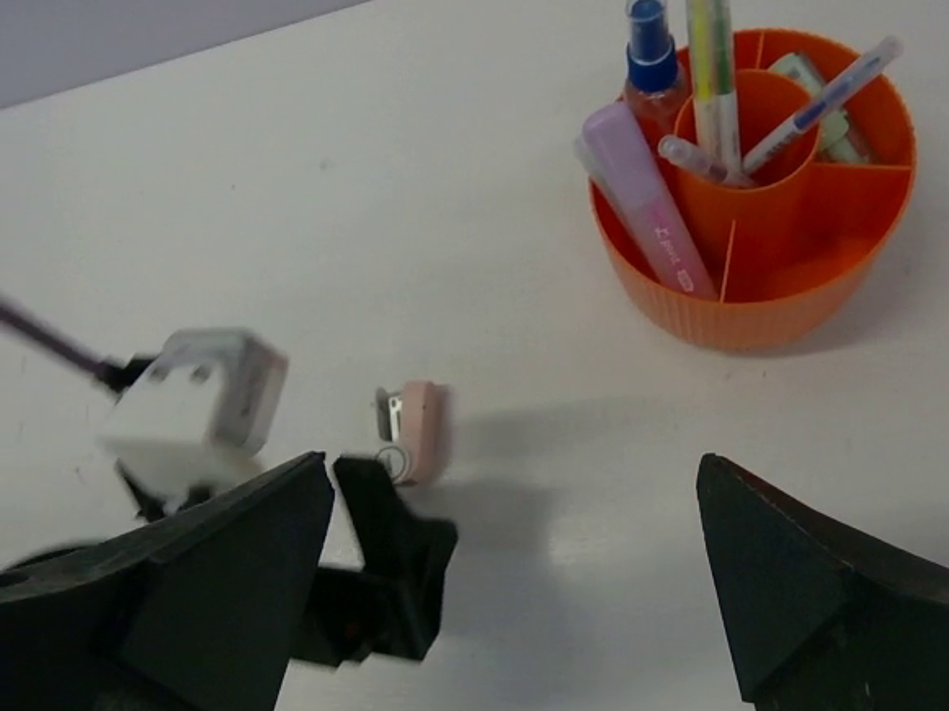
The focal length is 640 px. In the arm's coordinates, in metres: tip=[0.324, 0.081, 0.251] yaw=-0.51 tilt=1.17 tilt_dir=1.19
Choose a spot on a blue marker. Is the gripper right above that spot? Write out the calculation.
Blue marker: at (873, 61)
Spot straight below the gripper: (643, 531)
Error right in the picture ≈ 0.110 m
Error up in the picture ≈ 0.156 m
Picture right, in the arm's axes = (cos(yaw), sin(yaw)) = (cos(-0.51), sin(-0.51)) = (0.873, -0.488)
Picture up, in the arm's axes = (-sin(yaw), cos(yaw)) = (0.488, 0.873)
Move = error right × picture right + error up × picture up = 0.110 × (0.873, -0.488) + 0.156 × (0.488, 0.873) = (0.172, 0.083) m
New position = tip + move = (0.324, 0.081) + (0.172, 0.083) = (0.496, 0.164) m
Distance to move = √(0.172² + 0.083²) = 0.191 m
Lined up (within 0.02 m)? 0.191 ≥ 0.02, so no
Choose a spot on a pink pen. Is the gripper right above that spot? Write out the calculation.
Pink pen: at (632, 183)
Spot straight below the gripper: (643, 531)
Error right in the picture ≈ 0.015 m
Error up in the picture ≈ 0.148 m
Picture right, in the arm's axes = (cos(yaw), sin(yaw)) = (cos(-0.51), sin(-0.51)) = (0.873, -0.488)
Picture up, in the arm's axes = (-sin(yaw), cos(yaw)) = (0.488, 0.873)
Move = error right × picture right + error up × picture up = 0.015 × (0.873, -0.488) + 0.148 × (0.488, 0.873) = (0.085, 0.122) m
New position = tip + move = (0.324, 0.081) + (0.085, 0.122) = (0.409, 0.203) m
Distance to move = √(0.085² + 0.122²) = 0.149 m
Lined up (within 0.02 m)? 0.149 ≥ 0.02, so no
